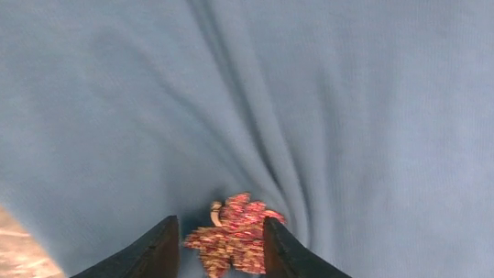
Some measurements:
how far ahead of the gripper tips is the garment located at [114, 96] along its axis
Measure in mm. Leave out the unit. 29
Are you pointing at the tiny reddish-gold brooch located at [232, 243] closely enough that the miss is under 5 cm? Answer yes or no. Yes.
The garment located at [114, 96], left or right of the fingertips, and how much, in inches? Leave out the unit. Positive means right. -1.6
